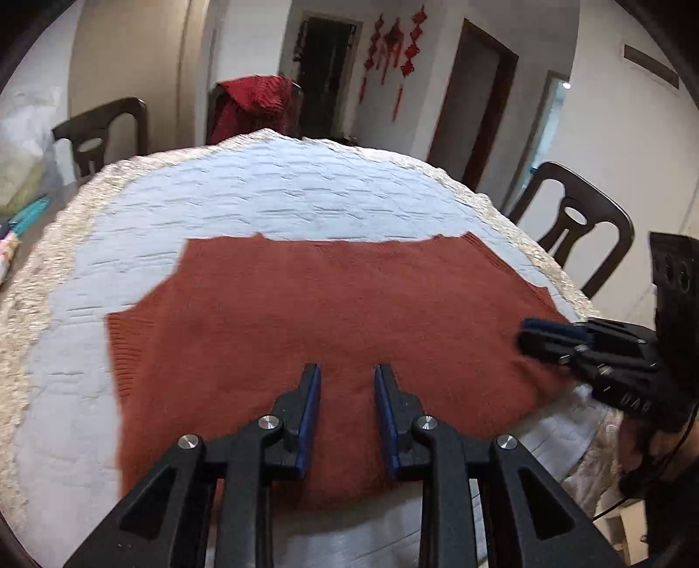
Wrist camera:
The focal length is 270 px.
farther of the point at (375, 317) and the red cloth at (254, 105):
red cloth at (254, 105)
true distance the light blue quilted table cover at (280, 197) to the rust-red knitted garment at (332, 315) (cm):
21.0
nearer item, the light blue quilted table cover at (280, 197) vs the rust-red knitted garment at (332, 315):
rust-red knitted garment
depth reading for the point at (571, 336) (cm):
13.7
